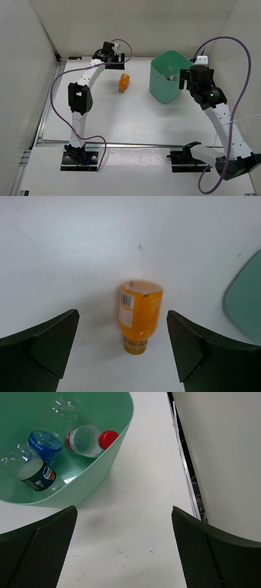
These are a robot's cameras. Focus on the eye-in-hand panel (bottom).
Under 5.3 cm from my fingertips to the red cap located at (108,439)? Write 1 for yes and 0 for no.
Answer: 0
